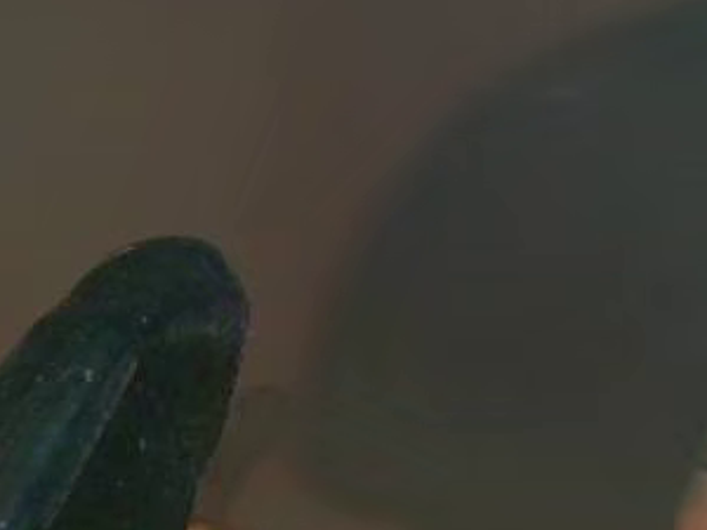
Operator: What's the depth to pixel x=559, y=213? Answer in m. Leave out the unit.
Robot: 0.249
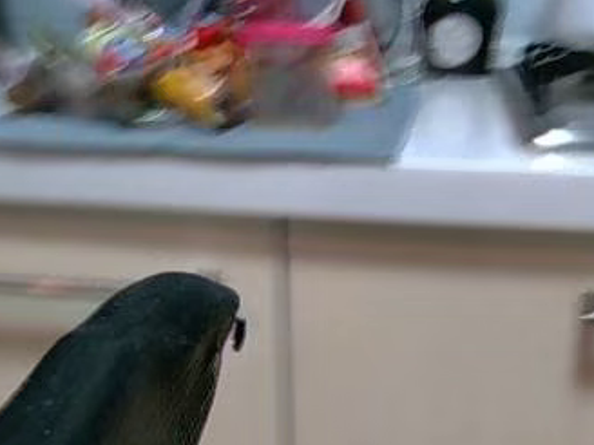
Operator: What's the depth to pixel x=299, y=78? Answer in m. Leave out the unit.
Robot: 0.493
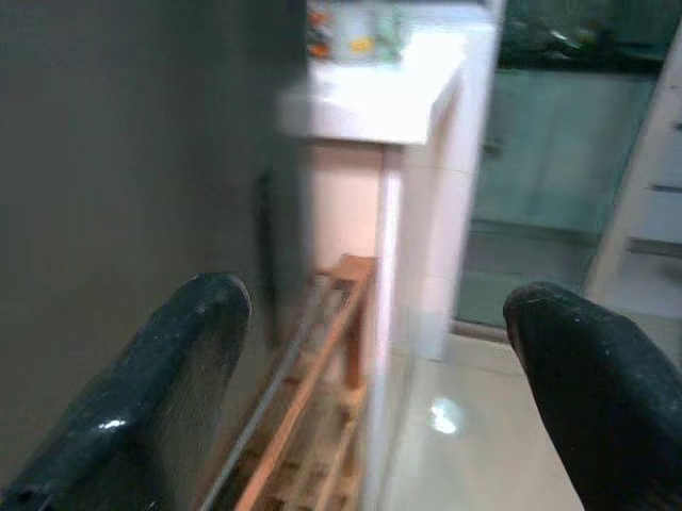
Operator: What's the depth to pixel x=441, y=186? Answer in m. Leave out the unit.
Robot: 0.925
